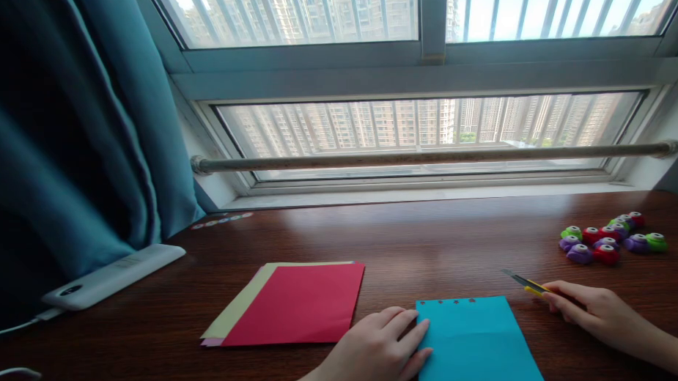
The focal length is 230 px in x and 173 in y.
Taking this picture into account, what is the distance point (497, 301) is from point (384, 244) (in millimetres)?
229

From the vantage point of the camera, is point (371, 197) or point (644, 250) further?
point (371, 197)

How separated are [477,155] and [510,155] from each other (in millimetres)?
83

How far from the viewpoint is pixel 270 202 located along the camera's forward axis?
734mm

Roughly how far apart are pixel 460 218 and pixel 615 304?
331mm

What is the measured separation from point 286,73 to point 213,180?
1.326 ft

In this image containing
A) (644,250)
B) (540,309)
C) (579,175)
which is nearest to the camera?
(540,309)

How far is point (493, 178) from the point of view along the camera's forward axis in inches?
25.44

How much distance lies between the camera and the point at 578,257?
0.258 metres

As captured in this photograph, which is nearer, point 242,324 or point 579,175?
point 242,324

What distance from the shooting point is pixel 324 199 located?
69.0 centimetres

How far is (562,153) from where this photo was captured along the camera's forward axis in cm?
44.7

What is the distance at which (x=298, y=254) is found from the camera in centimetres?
46.2

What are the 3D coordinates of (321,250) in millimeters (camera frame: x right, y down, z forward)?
(-33, 153, 457)

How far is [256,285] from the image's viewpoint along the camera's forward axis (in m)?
0.386

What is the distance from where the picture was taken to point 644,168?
42.5cm

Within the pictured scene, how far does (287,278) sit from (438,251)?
0.256 m

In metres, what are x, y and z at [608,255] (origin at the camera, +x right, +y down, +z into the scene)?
(0.409, 0.130, 0.238)

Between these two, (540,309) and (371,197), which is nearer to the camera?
(540,309)

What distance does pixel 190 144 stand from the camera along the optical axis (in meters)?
0.719

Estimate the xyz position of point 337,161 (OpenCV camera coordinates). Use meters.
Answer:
(0.000, -0.091, 0.593)

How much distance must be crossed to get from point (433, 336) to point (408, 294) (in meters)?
0.075

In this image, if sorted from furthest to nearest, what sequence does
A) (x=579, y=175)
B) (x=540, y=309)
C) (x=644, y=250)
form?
1. (x=579, y=175)
2. (x=644, y=250)
3. (x=540, y=309)
